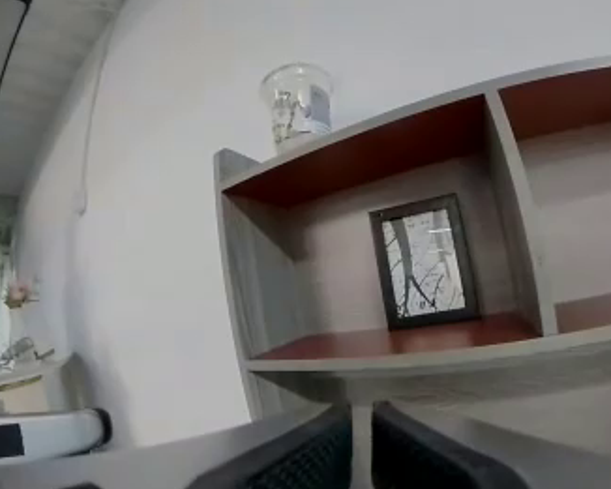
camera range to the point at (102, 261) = 89 cm
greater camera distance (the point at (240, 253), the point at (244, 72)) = the point at (244, 72)
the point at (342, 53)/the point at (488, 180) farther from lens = the point at (342, 53)
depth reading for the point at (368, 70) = 40 cm
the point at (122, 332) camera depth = 78 cm
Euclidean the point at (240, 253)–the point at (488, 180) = 32 cm
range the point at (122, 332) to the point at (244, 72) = 77 cm
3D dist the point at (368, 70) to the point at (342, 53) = 7 cm
